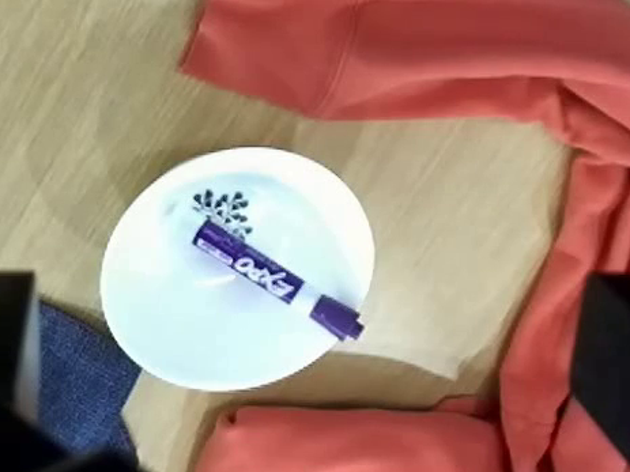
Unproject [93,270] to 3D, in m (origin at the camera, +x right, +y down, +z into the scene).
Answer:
(-0.130, 0.020, 0.577)

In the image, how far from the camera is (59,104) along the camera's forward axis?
0.52 meters

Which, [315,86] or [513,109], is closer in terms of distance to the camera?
[315,86]

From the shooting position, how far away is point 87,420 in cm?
60.2

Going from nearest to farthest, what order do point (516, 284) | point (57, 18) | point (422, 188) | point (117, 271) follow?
point (57, 18) < point (117, 271) < point (422, 188) < point (516, 284)

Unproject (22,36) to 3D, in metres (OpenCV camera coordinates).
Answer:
(-0.149, -0.103, 0.494)

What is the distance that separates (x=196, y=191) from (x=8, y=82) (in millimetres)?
125

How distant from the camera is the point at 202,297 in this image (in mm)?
590

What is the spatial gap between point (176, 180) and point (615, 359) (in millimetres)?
412

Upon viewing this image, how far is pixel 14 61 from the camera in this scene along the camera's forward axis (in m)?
0.50

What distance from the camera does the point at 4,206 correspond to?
540mm

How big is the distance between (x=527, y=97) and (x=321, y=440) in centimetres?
24.6

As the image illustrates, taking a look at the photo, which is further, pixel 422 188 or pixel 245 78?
pixel 422 188

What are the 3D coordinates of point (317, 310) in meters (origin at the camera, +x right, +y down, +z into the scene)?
(0.000, 0.040, 0.550)

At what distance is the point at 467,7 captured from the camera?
53.5 cm

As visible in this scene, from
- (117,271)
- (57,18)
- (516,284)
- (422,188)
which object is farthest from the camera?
(516,284)

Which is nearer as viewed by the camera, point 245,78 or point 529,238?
point 245,78

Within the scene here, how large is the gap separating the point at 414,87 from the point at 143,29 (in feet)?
0.51

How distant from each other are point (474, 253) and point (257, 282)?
0.16 meters

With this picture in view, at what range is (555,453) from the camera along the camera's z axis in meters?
0.73

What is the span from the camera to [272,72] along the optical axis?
1.749 ft

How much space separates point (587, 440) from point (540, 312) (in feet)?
0.33

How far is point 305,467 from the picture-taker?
657 millimetres
